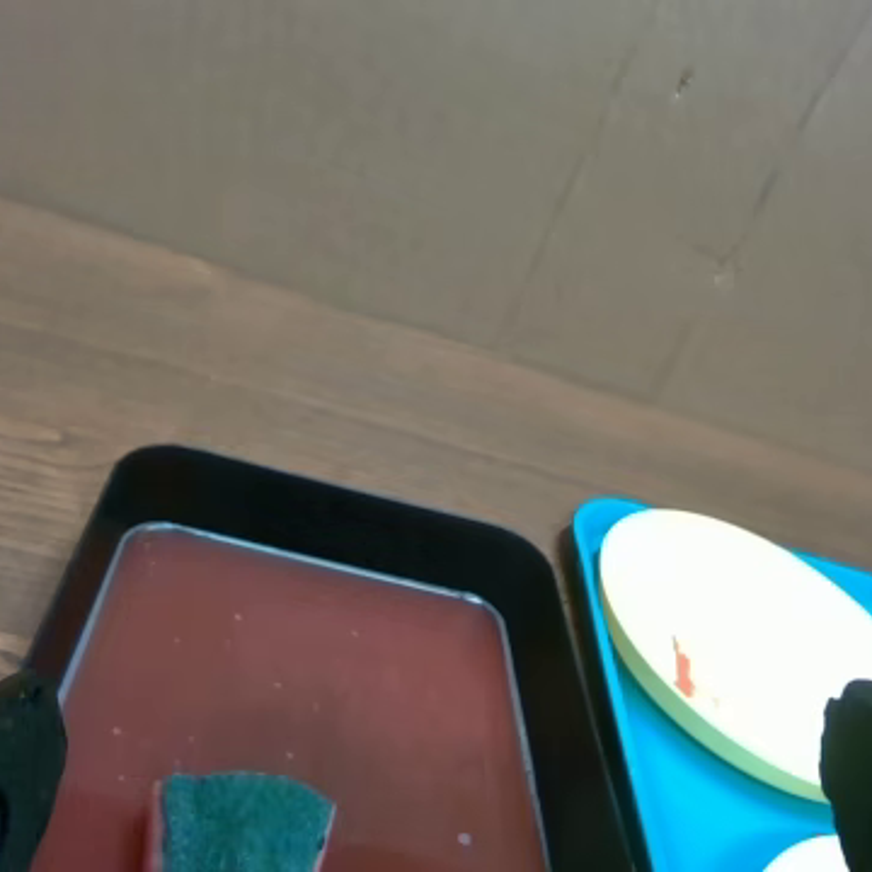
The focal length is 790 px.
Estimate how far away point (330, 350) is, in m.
0.54
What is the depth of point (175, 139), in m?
0.54
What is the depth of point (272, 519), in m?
0.34
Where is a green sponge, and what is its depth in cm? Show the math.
Position in the image: (245, 819)
Edges: (158, 821), (333, 821)
Size in pixels = 333 - 158 = 175 px
True size: about 4.7 cm
Depth = focal length * true size / size in pixels = 790 * 4.7 / 175 = 21.2 cm
